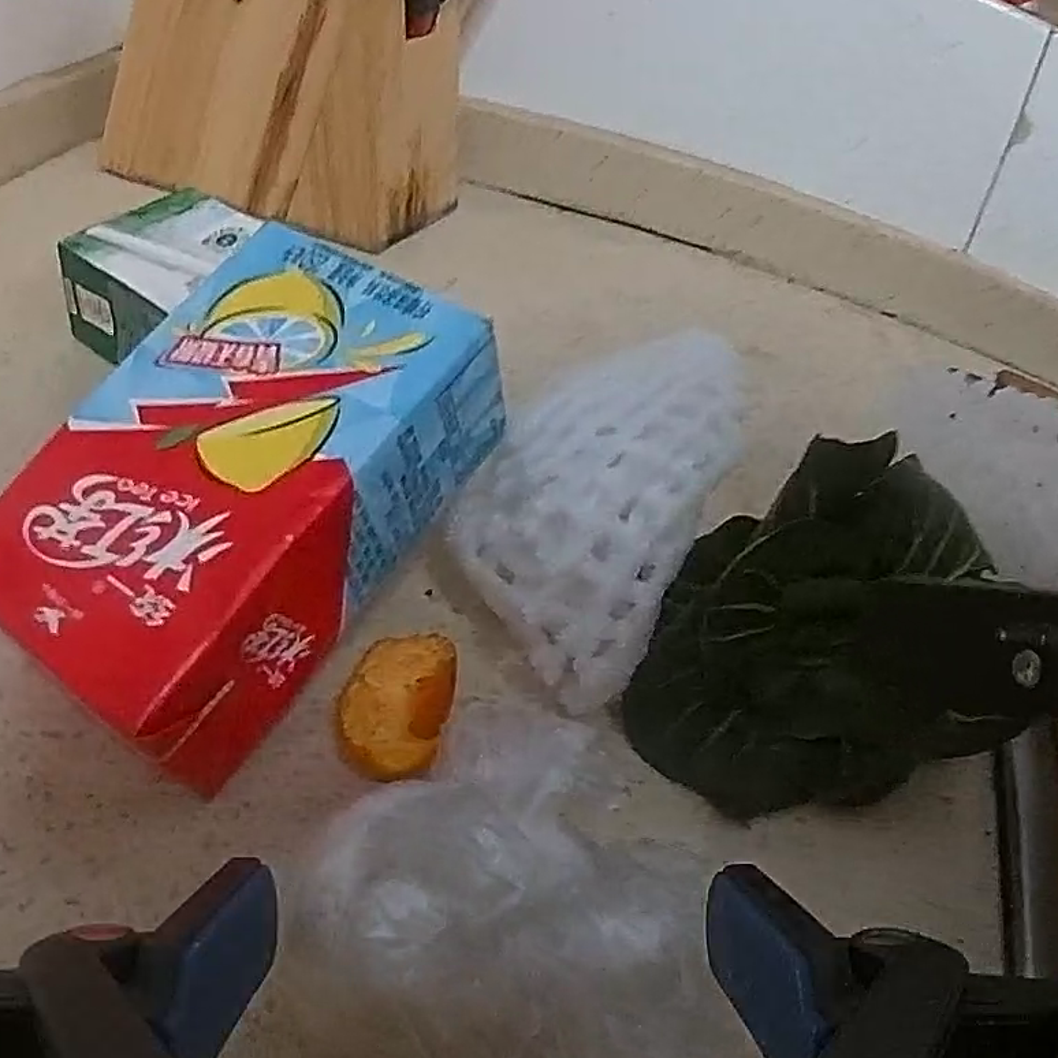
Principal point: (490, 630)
**Question:** Report x, y, z in cm for the peel, relative to the camera, with axes x right, y down, z forward.
**Answer:** [-1.8, 1.2, 20.7]

